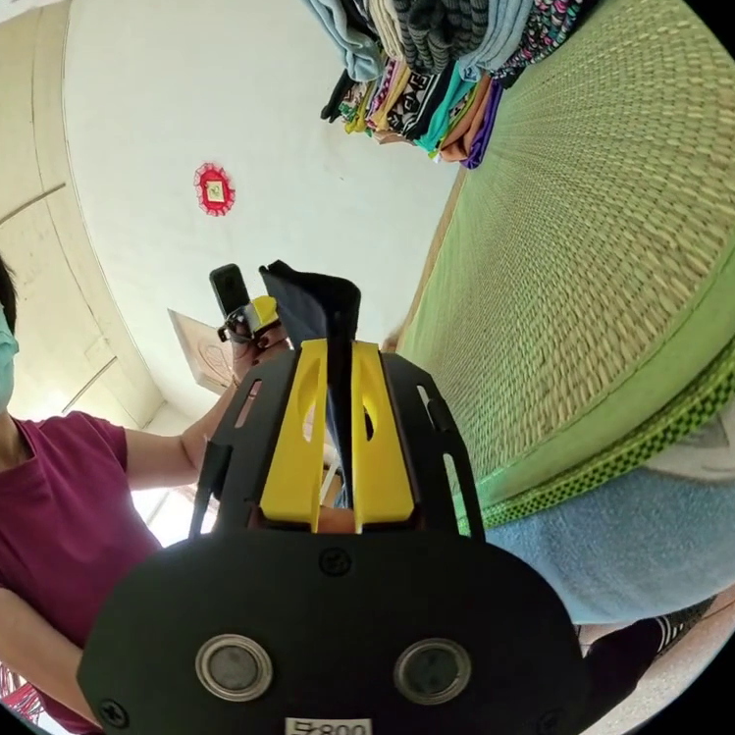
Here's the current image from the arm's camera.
Measured in 3D, the distance from pixel [230, 128] to pixel [378, 514] is 60.4 inches.
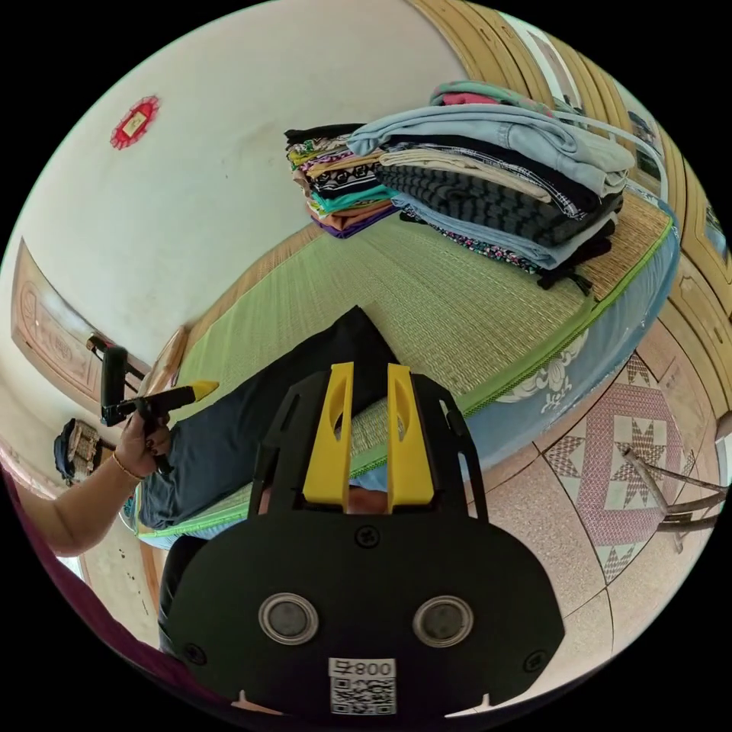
Measured in 3D, the distance from pixel [191, 418] to pixel [206, 456] is 7.2 inches.
